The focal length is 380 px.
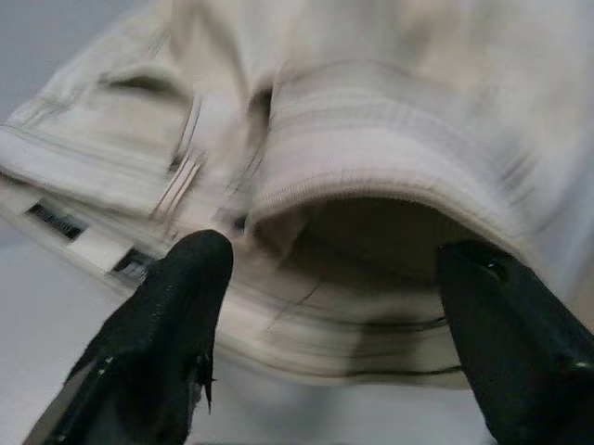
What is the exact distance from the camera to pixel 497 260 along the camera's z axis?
0.08 metres

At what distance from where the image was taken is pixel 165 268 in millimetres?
72

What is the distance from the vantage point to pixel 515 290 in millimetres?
70

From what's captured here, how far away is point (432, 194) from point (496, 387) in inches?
1.58

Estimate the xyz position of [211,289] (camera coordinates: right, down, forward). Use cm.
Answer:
(-1.9, 1.4, 8.1)

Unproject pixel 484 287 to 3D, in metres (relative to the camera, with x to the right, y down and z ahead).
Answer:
(0.038, 0.013, 0.076)

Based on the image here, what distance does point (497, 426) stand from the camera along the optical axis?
73 millimetres

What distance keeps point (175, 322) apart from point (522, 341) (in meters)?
0.06

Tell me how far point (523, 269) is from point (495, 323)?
1.2 cm

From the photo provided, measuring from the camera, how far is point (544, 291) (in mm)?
69

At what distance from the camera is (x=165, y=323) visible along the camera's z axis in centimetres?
6.2

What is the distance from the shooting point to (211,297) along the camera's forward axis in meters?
0.08

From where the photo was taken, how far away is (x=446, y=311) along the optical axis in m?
0.09

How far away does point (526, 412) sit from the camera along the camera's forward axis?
66mm

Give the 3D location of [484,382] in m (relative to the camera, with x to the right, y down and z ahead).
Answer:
(0.038, 0.032, 0.077)
